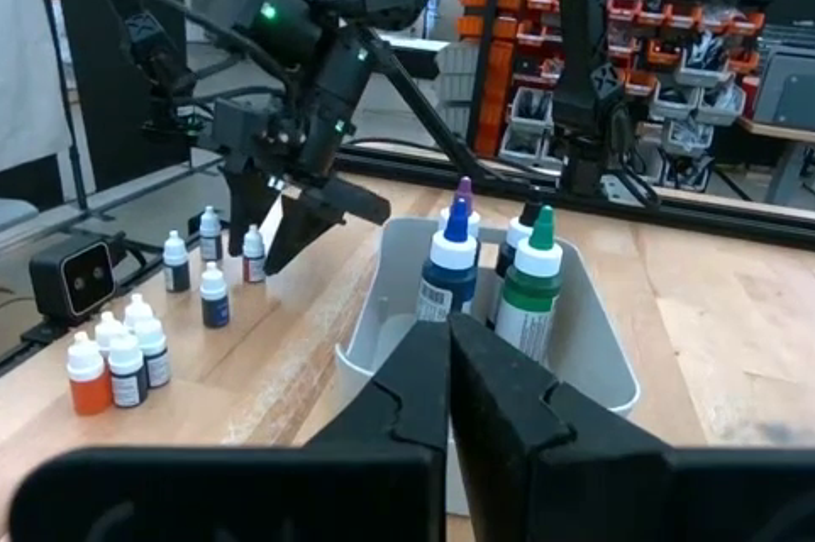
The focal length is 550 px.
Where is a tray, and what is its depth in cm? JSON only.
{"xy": [587, 358], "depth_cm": 30.6}
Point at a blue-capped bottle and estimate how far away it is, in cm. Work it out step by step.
Location: (448, 276)
Endpoints: (430, 257), (475, 265)
Size in the image = √((475 − 430)² + (265 − 257)²) = 46 px
True size ≈ 2.8 cm
Depth = focal length × true size / size in the image = 550 × 2.8 / 46 = 33.5 cm
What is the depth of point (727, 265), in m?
0.581
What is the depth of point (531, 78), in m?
2.177
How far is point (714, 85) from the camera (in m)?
1.963
